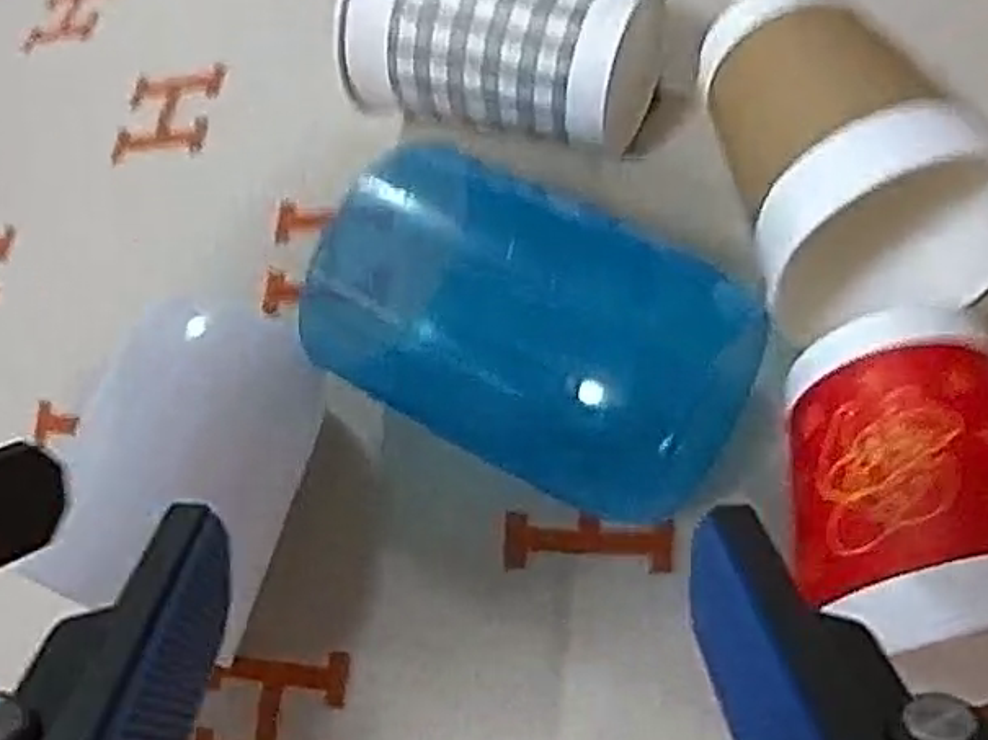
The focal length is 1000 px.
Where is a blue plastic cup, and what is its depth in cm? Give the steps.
Pixel: (578, 352)
Opposite edges: (469, 451), (591, 206)
Apparent size = √((591 − 469)² + (451 − 206)²) = 274 px
Real size ≈ 6.6 cm
Depth = focal length × real size ÷ apparent size = 1000 × 6.6 ÷ 274 = 24.1 cm
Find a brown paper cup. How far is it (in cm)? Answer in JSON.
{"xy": [877, 190], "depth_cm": 20.7}
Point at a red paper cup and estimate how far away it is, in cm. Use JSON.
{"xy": [931, 528], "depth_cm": 16.6}
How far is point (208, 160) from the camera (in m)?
0.367
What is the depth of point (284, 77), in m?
0.378
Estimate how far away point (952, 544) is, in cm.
16.2
